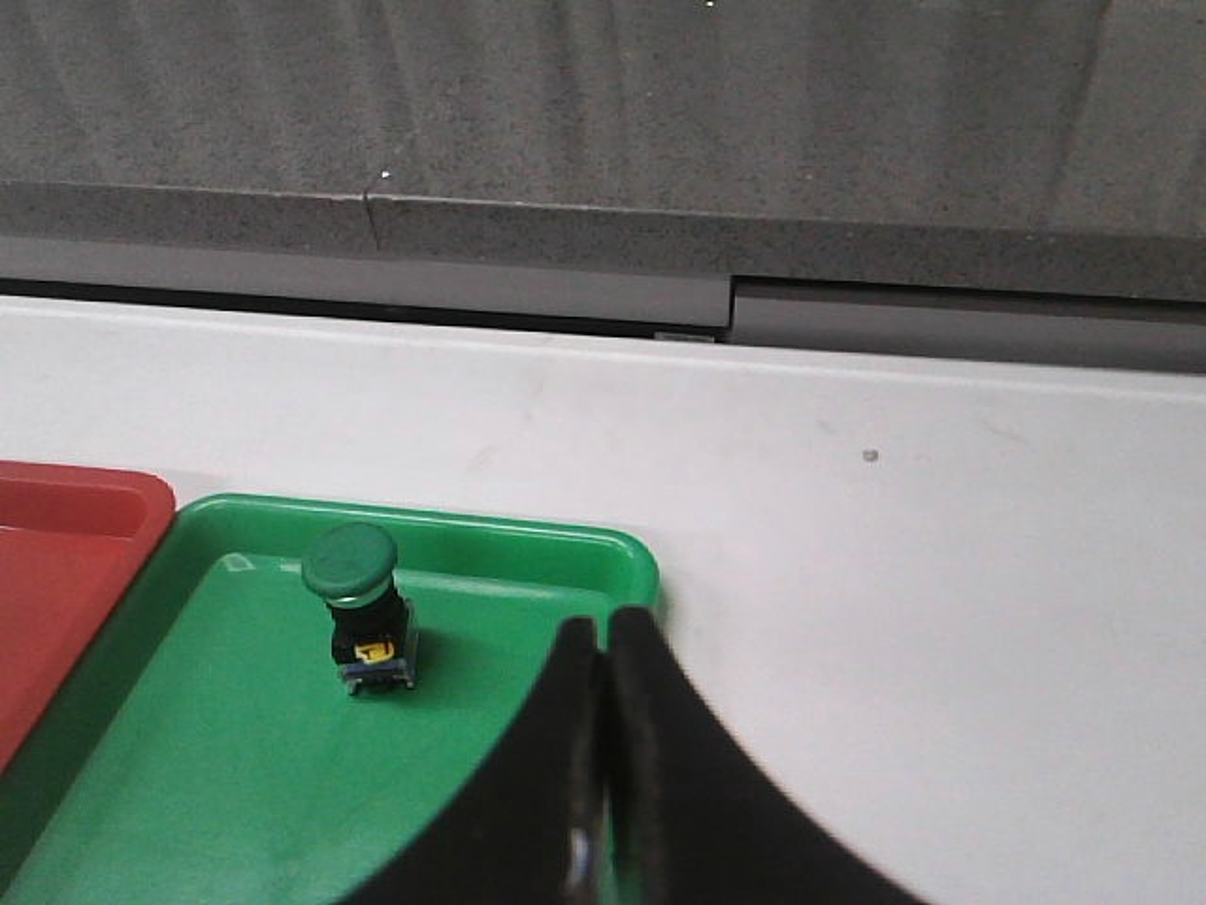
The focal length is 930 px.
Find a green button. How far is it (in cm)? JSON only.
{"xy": [349, 560], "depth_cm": 37.5}
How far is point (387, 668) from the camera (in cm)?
40.4
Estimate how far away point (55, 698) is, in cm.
38.3
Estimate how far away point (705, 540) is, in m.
0.481
